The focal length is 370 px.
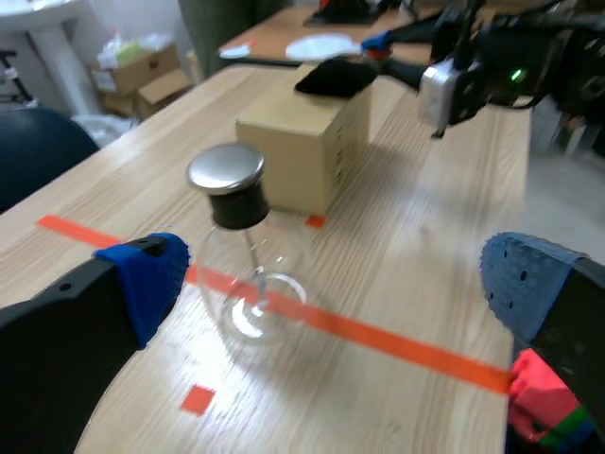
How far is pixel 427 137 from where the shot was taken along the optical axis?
0.523 m

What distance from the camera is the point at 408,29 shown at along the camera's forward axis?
0.341 metres

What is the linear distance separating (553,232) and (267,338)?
1421 millimetres

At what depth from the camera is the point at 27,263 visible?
0.397m

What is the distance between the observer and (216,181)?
0.220 meters

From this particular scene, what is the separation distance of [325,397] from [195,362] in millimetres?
109

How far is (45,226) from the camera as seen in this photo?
442 mm

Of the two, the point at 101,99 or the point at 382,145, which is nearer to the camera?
the point at 382,145

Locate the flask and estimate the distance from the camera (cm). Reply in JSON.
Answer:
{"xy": [250, 285], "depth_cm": 26.9}

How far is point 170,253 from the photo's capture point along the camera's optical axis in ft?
0.341

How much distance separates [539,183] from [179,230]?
1.633 metres

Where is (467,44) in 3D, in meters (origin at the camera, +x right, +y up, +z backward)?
(0.120, 0.140, -0.272)

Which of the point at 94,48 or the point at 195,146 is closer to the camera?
the point at 195,146

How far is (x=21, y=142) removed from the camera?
532 millimetres

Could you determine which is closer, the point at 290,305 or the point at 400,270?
the point at 290,305

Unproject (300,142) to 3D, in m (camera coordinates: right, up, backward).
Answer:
(-0.005, 0.091, -0.367)

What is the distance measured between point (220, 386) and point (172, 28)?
250.2 cm

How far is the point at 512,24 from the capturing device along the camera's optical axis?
29.8 cm
